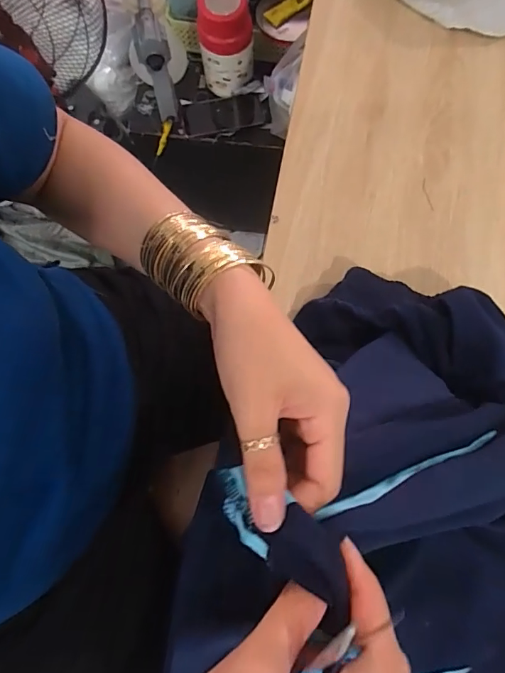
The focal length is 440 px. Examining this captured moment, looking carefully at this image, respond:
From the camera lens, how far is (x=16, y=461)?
256 mm

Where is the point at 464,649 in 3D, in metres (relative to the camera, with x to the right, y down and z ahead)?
(0.152, 0.217, 0.332)

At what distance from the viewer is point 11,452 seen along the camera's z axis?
24.7cm

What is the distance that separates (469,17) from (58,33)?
638mm

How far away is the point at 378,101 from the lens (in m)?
0.457

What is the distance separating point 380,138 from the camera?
452mm

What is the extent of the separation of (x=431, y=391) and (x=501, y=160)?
296 millimetres

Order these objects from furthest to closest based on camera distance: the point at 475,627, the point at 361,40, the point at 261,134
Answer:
the point at 261,134 → the point at 361,40 → the point at 475,627

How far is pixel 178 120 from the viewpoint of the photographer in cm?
86.0

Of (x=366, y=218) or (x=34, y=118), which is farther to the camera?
(x=366, y=218)

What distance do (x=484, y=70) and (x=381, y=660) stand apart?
0.562 metres

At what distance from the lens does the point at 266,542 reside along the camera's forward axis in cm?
21.6

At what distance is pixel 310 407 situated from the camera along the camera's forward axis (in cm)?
22.1

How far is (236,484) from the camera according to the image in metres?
0.235

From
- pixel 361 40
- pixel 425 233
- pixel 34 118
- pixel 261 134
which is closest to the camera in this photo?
pixel 34 118

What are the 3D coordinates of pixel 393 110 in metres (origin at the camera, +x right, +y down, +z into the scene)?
(0.160, -0.257, 0.457)

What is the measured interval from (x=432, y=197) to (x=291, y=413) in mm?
335

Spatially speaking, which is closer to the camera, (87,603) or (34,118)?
(34,118)

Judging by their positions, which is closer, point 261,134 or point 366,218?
point 366,218

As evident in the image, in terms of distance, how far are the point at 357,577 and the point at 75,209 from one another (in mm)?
283

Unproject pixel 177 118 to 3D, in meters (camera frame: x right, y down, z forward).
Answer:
(-0.147, -0.452, 0.863)

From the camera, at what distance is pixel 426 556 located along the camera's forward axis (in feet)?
1.140
